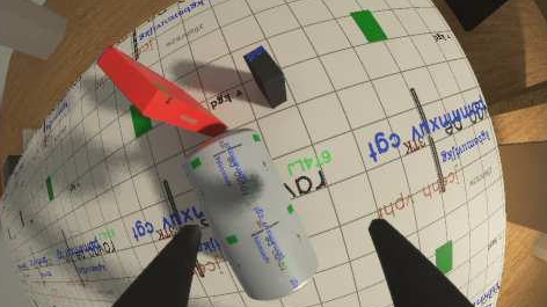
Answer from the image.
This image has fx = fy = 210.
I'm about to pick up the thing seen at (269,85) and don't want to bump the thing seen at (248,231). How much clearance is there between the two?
approx. 2.7 centimetres

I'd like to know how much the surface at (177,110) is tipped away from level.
approx. 90 deg

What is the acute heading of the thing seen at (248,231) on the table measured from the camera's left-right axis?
approx. 64 deg

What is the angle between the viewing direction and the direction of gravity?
approx. 6 deg

